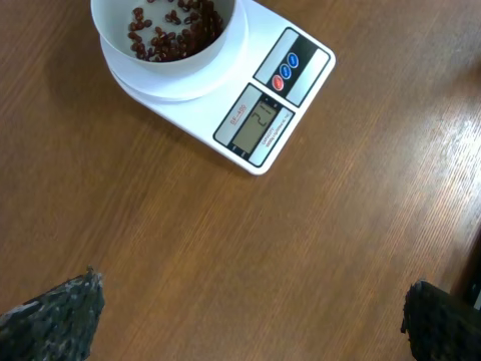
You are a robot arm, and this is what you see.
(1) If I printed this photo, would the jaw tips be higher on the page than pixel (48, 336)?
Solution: Yes.
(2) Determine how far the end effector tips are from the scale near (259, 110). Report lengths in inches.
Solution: 9.8 inches.
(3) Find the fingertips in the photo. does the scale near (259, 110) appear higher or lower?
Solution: Higher.
